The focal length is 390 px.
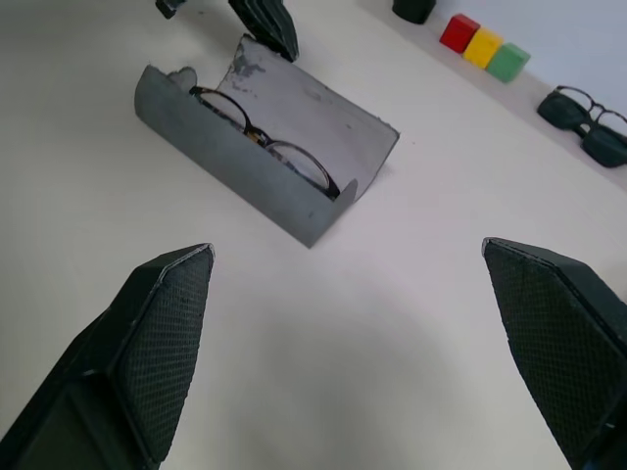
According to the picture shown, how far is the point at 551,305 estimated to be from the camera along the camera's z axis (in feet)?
0.240

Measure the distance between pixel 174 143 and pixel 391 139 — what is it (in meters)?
0.154

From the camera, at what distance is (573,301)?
0.067 m

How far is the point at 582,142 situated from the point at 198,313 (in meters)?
0.600

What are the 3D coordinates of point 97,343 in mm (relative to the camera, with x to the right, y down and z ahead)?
(-33, 17, 60)

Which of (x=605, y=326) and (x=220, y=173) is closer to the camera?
(x=605, y=326)

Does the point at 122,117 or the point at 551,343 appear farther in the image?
the point at 122,117

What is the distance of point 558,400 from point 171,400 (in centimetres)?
7.2

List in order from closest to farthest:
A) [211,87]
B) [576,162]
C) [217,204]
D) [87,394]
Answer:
[87,394], [217,204], [211,87], [576,162]

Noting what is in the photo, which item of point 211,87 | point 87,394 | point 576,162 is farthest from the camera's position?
point 576,162

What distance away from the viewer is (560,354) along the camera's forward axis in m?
0.070

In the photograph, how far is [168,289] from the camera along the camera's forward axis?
7.4 cm

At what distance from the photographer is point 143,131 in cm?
26.9

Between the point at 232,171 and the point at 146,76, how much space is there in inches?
3.30

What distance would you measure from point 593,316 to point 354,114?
0.249 meters

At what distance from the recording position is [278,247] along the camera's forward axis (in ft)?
0.781

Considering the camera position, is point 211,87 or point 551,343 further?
point 211,87

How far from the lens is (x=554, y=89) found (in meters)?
0.628

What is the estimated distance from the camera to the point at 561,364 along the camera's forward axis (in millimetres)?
70

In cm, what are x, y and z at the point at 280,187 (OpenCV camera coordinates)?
(-1.8, -2.8, 23.7)

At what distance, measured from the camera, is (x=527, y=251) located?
8.4cm

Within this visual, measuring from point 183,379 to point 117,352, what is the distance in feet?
0.081

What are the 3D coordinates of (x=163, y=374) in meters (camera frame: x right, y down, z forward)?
(-0.027, 0.025, 0.070)
